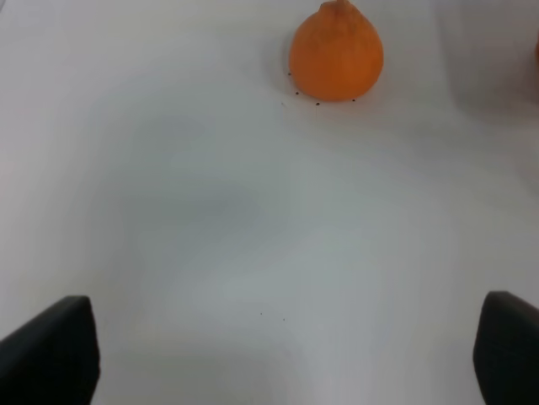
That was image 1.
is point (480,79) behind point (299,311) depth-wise yes
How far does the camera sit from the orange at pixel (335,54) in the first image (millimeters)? approximately 418 mm
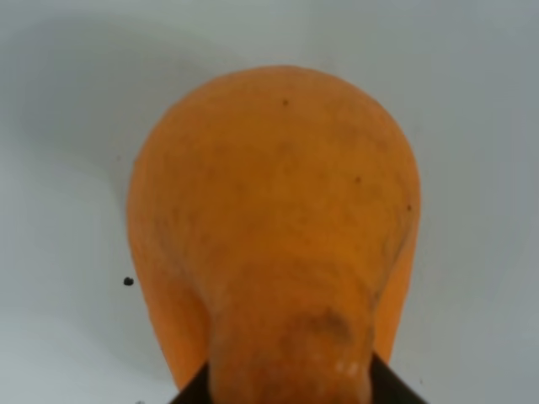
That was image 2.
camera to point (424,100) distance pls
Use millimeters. approximately 142 mm
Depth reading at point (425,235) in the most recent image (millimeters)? approximately 147 mm
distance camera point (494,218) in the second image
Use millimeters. approximately 147 mm
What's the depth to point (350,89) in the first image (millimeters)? approximately 439 mm
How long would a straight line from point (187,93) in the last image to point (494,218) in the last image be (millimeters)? approximately 93 mm
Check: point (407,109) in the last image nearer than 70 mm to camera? no
